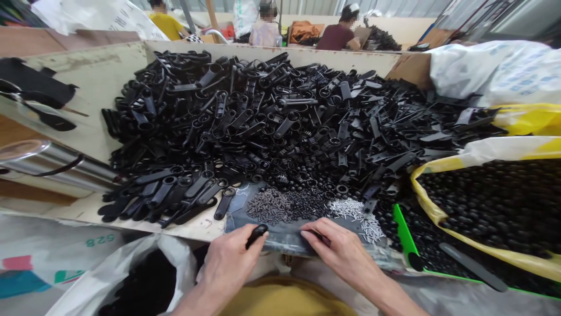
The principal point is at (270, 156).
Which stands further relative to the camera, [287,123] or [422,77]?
[422,77]

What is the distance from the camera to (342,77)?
1.232 ft

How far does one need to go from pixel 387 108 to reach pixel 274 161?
375mm

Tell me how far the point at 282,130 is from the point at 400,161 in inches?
11.29

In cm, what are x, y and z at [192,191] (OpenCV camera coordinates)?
(-18.2, 10.7, 32.2)

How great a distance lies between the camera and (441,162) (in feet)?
0.961

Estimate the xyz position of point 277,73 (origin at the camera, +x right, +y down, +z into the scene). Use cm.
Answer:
(1.8, -28.5, 35.5)

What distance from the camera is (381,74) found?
411 mm

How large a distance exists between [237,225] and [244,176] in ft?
0.502

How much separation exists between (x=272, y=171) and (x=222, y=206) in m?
0.172

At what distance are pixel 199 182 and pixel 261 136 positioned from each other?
22.0 centimetres

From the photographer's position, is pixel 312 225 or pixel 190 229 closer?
pixel 312 225

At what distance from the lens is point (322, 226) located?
25.8cm

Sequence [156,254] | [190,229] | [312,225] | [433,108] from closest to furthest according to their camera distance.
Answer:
[312,225] < [190,229] < [433,108] < [156,254]

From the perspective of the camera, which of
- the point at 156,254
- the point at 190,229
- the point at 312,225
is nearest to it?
the point at 312,225

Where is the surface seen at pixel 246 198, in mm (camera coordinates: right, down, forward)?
(-60, 139, 352)

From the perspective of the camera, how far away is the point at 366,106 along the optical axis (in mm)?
385

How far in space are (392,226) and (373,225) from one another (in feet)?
0.122

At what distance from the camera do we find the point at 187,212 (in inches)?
12.02

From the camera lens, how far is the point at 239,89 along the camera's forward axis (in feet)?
1.240

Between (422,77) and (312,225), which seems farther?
(422,77)

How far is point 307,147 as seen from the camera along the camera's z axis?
1.302ft

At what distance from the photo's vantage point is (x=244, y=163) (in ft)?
1.270
